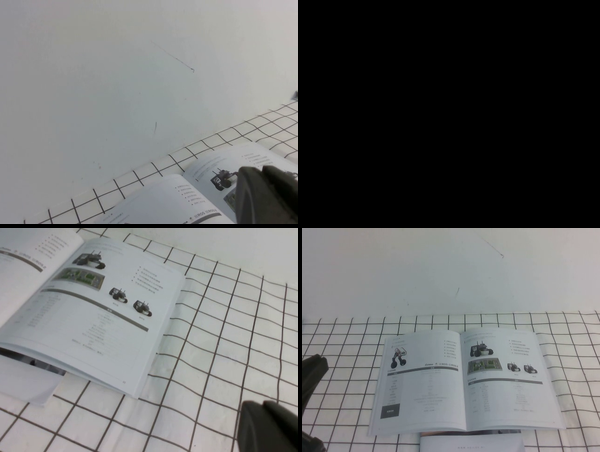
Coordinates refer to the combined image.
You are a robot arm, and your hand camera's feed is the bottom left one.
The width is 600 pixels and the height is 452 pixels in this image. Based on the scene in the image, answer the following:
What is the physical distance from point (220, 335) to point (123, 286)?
173mm

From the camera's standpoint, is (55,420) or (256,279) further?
(256,279)

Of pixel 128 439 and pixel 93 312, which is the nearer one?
pixel 128 439

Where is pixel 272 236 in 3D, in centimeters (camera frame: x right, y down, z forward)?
(21.4, -18.8, 48.9)

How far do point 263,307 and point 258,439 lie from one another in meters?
0.447

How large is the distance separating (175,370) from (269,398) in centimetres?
12.9

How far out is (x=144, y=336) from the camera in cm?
41.2

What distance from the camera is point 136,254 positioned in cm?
52.1

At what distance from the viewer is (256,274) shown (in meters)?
0.547

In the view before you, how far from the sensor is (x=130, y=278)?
47.6 centimetres

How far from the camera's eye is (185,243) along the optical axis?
1.822 ft

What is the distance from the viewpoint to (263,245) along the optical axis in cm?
50.6

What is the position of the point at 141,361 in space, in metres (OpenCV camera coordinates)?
(-0.009, 0.021, 0.385)

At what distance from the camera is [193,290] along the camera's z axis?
49.5 cm

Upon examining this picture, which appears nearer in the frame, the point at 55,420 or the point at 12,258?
the point at 55,420

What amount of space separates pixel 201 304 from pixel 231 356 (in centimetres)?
10.9

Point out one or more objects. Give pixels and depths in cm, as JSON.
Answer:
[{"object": "black grid", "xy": [223, 368], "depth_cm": 39.8}, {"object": "book", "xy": [89, 307], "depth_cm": 41.6}]

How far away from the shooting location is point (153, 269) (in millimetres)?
506
